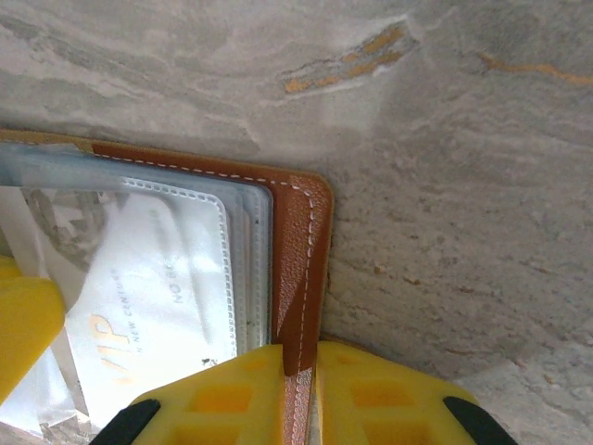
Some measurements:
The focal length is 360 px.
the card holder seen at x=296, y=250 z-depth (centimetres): 7.9
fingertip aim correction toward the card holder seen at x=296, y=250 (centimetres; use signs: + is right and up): [-0.1, 3.2]
